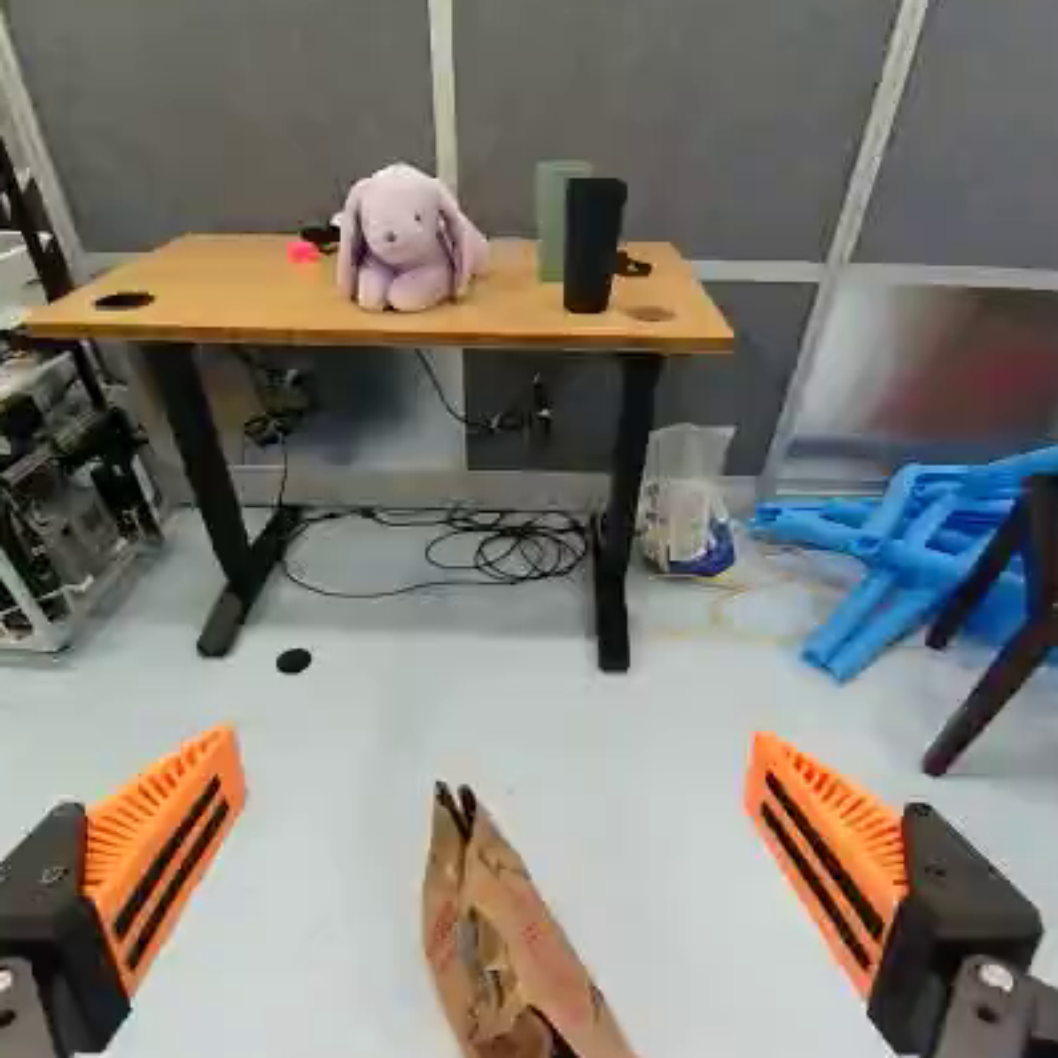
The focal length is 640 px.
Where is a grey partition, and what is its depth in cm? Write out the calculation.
Location: (689, 105)
Endpoints: (461, 97), (865, 112)
Size in the image = sqrt((865 - 461)**2 + (112 - 97)**2) = 404 px
Actual size ~ 77.7 cm
Depth = focal length * actual size / size in the image = 640 * 77.7 / 404 = 123.1 cm
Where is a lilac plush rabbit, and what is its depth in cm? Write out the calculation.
Location: (405, 243)
Endpoints: (341, 285), (458, 202)
Size in the image = sqrt((458 - 341)**2 + (285 - 202)**2) = 143 px
Actual size ~ 20.9 cm
Depth = focal length * actual size / size in the image = 640 * 20.9 / 143 = 93.5 cm
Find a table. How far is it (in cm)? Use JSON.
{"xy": [229, 275], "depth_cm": 110.9}
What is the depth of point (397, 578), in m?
1.589
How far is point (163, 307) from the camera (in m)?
0.965
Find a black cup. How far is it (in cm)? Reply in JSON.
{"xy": [594, 248], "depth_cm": 94.2}
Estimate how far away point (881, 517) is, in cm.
148.7
